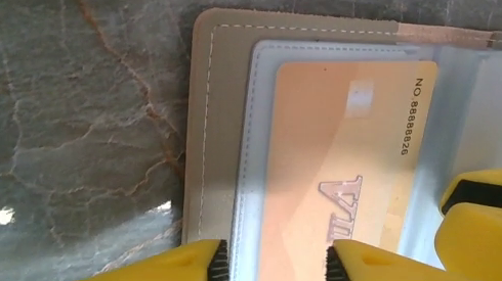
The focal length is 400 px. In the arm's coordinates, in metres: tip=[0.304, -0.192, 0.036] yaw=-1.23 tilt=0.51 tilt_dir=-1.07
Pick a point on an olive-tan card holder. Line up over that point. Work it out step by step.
Olive-tan card holder: pixel (215, 129)
Where the gripper would land: (246, 219)
Error right in the image ≈ -0.006 m
Error up in the image ≈ 0.026 m
Image right, in the arm's axes = (cos(yaw), sin(yaw)) = (cos(-1.23), sin(-1.23)) = (0.334, -0.942)
Image up, in the arm's axes = (-sin(yaw), cos(yaw)) = (0.942, 0.334)
Move = error right × image right + error up × image up = -0.006 × (0.334, -0.942) + 0.026 × (0.942, 0.334) = (0.022, 0.014) m
Target = tip + move = (0.304, -0.192) + (0.022, 0.014) = (0.326, -0.178) m
Length of the move = √(0.022² + 0.014²) = 0.026 m
Lined up before moving (within 0.02 m)? 0.026 ≥ 0.02, so no
